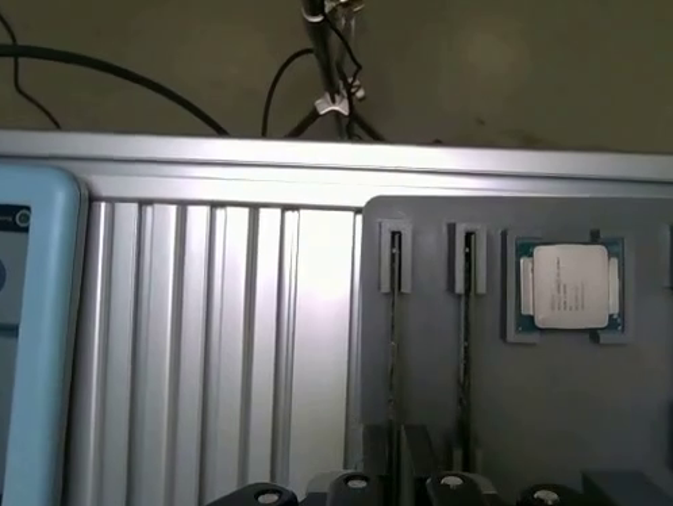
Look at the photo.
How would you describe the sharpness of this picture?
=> Slightly soft and grainy
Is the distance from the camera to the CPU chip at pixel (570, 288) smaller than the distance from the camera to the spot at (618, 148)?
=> Yep.
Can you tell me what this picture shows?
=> A computer processor sits in a grey fixture with slots on a ribbed metal work surface, with part of a light blue device at the left and black gripper parts along the bottom.
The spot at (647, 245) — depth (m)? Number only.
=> 0.275
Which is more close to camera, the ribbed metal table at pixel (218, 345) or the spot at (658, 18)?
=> ribbed metal table at pixel (218, 345)
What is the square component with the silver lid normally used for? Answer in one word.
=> Computing
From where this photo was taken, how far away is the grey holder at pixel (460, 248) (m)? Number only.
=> 0.262
